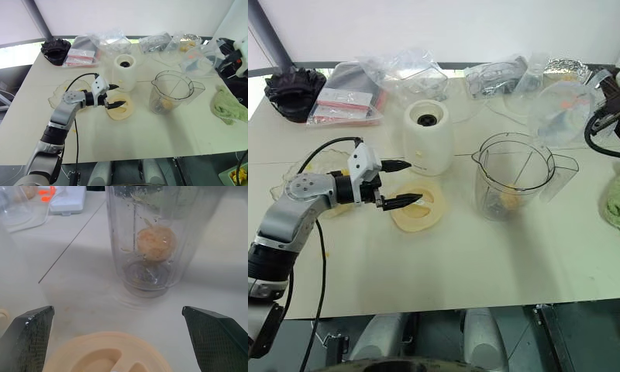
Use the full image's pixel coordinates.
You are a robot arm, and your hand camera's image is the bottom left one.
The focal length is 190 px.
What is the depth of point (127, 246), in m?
0.215
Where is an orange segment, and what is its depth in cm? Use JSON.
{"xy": [156, 243], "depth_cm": 20.0}
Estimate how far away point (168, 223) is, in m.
0.179
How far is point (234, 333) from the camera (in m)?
0.064
